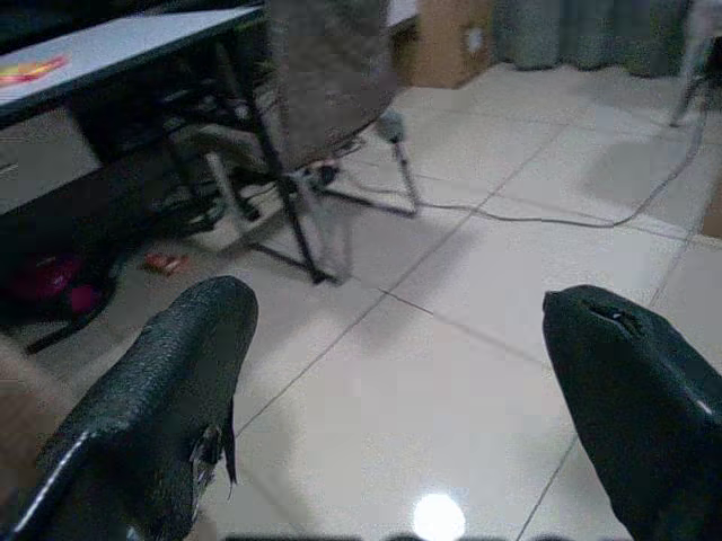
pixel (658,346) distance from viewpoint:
7.1 centimetres
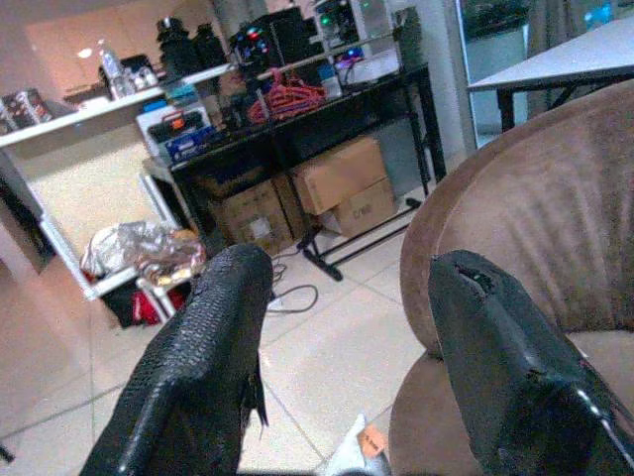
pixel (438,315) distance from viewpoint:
9.9 centimetres
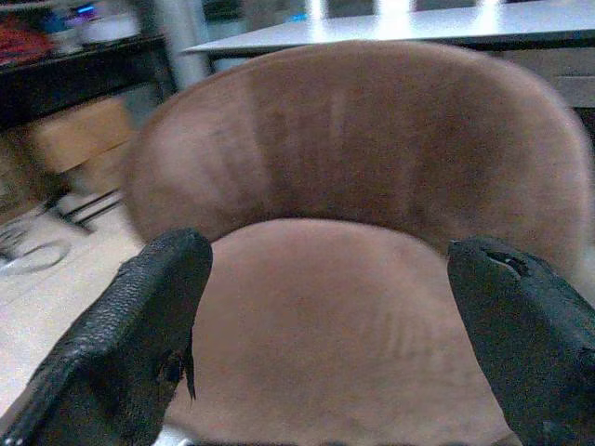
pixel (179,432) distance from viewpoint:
52.5 centimetres
